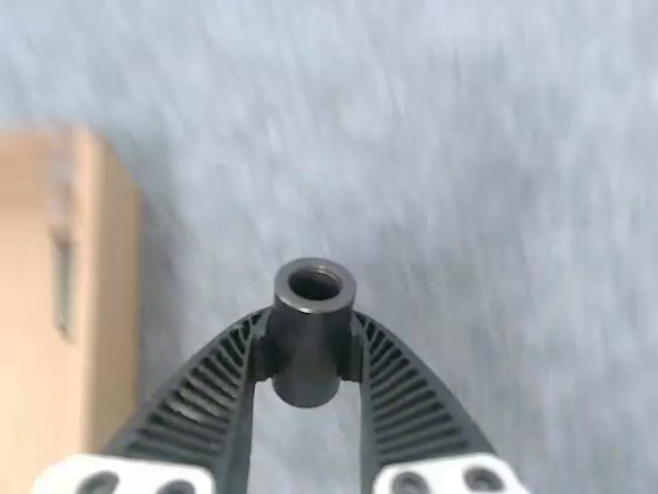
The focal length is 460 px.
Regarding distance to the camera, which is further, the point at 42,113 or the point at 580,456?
the point at 42,113

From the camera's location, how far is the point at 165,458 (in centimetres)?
7.9

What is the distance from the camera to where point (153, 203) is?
20.0 centimetres

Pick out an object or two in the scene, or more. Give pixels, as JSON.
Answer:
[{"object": "black sleeve", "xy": [314, 300]}]

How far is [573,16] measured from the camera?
23.0 centimetres

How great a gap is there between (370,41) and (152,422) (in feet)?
0.660

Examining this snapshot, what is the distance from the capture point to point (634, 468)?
6.17 inches

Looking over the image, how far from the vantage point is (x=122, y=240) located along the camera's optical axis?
0.567ft

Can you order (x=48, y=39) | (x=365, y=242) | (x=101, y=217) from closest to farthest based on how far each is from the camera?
1. (x=101, y=217)
2. (x=365, y=242)
3. (x=48, y=39)

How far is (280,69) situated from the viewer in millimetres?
224

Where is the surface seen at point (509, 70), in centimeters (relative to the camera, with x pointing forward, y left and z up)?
(22.1, -8.1, 8.4)

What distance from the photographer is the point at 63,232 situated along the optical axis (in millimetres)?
194

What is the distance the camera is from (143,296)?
185 mm

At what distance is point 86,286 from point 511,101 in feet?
0.622

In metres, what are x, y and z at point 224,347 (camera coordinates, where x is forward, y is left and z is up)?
(0.108, 0.027, -0.023)

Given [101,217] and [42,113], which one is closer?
[101,217]

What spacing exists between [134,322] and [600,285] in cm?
17.9

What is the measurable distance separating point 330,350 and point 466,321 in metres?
0.084
